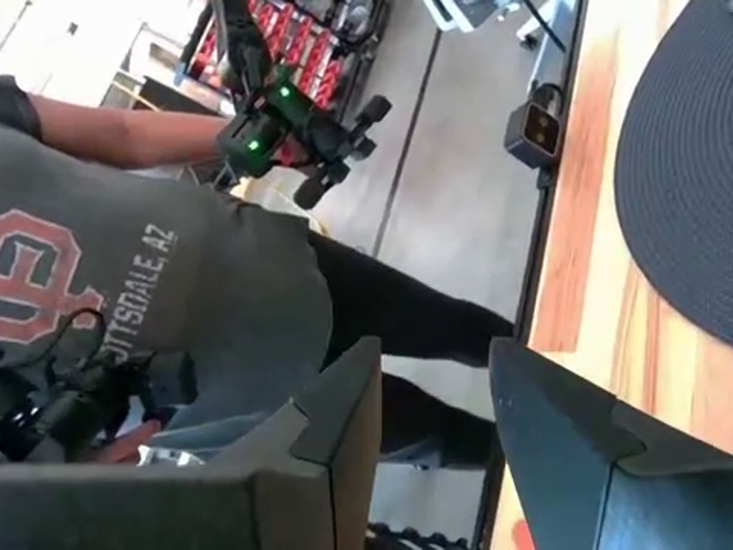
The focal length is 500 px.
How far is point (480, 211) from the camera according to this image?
6.004 ft

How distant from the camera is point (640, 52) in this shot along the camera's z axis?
1.390 ft

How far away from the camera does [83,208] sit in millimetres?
518

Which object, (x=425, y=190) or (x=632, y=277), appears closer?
(x=632, y=277)

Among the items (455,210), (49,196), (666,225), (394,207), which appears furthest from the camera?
(394,207)

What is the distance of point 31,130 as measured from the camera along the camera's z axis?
561 millimetres

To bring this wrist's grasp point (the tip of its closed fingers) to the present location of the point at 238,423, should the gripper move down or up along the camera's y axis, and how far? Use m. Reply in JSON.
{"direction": "down", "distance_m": 0.152}

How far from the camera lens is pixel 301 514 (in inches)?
1.75

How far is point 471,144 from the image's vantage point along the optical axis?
6.807 ft

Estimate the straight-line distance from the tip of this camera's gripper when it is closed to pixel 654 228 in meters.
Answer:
0.312

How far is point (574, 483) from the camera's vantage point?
0.218 ft

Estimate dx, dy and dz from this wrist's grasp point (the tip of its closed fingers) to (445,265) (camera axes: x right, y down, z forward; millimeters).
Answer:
(290, -57, 1795)

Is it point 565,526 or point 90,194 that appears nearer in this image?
point 565,526

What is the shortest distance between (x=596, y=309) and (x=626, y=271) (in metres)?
0.036

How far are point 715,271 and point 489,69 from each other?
210.4cm

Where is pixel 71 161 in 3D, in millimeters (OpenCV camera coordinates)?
(-318, -123, 551)

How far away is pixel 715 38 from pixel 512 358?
40.7cm

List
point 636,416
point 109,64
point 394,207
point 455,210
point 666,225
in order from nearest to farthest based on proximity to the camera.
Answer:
point 636,416
point 666,225
point 455,210
point 394,207
point 109,64

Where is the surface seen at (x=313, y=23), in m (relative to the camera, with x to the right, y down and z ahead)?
(-0.356, -1.730, 3.437)

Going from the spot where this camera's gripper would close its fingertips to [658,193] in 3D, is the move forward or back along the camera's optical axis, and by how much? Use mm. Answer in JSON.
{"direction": "forward", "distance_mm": 246}

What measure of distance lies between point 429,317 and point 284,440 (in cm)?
79.4

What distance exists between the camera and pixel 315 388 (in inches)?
3.11

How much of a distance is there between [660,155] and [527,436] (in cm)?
36.4

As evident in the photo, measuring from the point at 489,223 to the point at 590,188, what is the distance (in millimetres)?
1363

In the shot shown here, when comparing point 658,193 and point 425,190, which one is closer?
point 658,193

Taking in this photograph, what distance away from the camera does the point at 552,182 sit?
0.466 metres

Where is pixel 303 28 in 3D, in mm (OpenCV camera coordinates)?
(-429, -1696, 3435)
